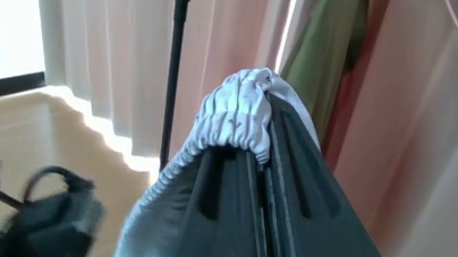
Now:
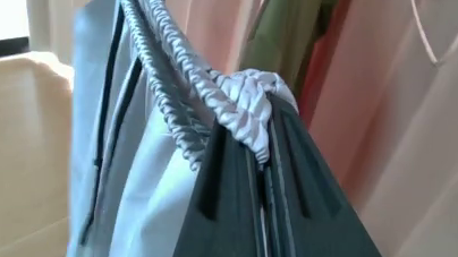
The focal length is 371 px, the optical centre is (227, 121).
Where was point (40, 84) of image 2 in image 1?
[56, 118]
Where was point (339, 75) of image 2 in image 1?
[368, 108]
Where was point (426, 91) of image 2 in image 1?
out of view
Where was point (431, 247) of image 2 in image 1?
out of view
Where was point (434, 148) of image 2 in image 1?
out of view
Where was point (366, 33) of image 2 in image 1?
[396, 65]
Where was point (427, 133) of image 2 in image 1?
out of view
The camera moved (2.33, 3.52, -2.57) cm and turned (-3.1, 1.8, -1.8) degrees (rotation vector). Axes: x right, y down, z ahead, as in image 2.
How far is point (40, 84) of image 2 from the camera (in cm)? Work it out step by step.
Match in image 1: (56, 118)
Lens distortion: small
Without the rotation = (56, 118) rotated by (3.1, -1.8, 1.8) degrees = (42, 92)
Shift in y = 92 - 84 = 8 px, too small to triangulate
Depth ≈ 156.2 cm
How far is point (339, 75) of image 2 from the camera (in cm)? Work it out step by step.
Match in image 1: (368, 108)
Lens distortion: small
Without the rotation = (368, 108) rotated by (3.1, -1.8, 1.8) degrees = (356, 92)
Shift in x = 356 - 339 = 17 px
Pixels from centre = 356 - 227 = 129 px
Depth = (focal length * move right - pixels from centre * move ahead) / shift = (371 * 2.33 - 129 * (-2.57)) / 17 = (864.43 - (-331.53)) / 17 = 1195.96 / 17 = 70.4 cm
